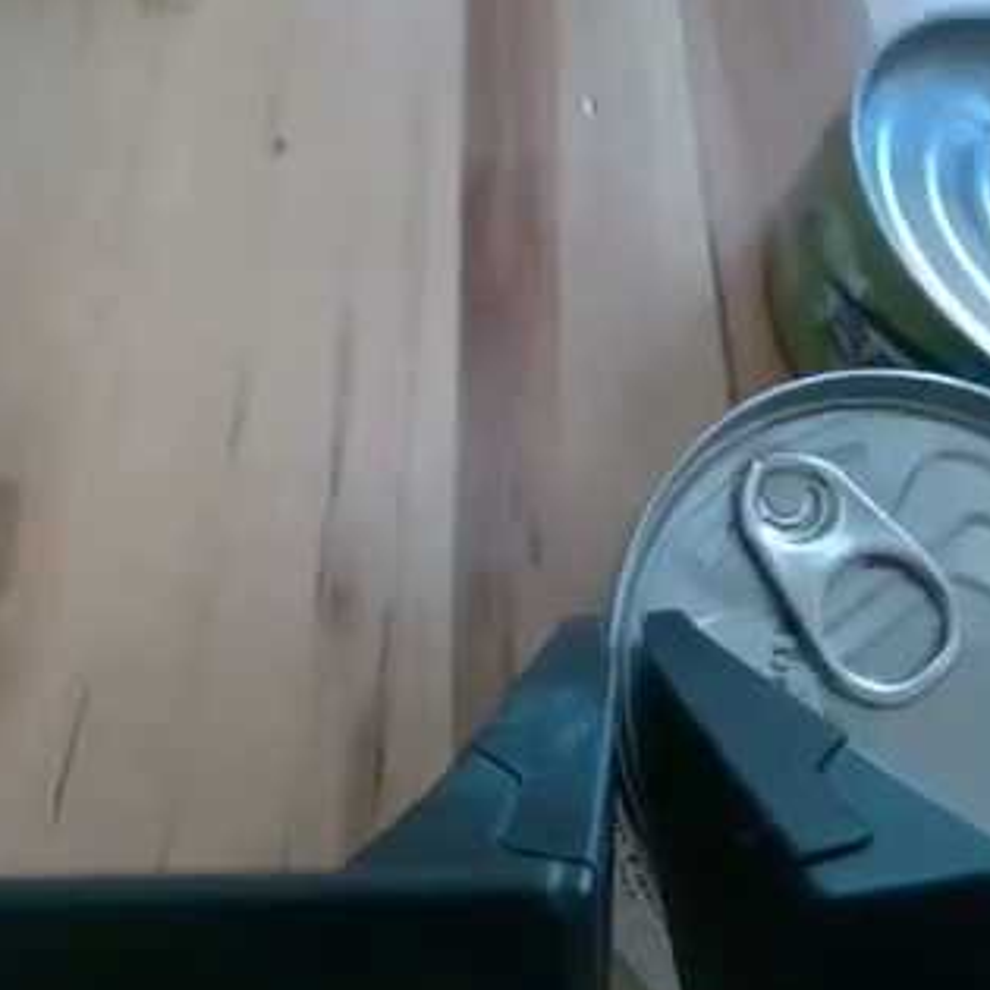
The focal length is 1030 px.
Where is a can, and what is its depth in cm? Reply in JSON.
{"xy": [909, 545], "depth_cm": 12.3}
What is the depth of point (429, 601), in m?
0.131
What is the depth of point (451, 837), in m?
0.062
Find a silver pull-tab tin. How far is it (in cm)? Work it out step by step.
Position in the image: (818, 532)
Edges: (775, 455), (925, 687)
Apparent size = √((925 − 775)² + (687 − 455)²) = 276 px
True size ≈ 3.2 cm
Distance from the camera = focal length × true size / apparent size = 1030 × 3.2 / 276 = 11.9 cm
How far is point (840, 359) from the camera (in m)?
0.151
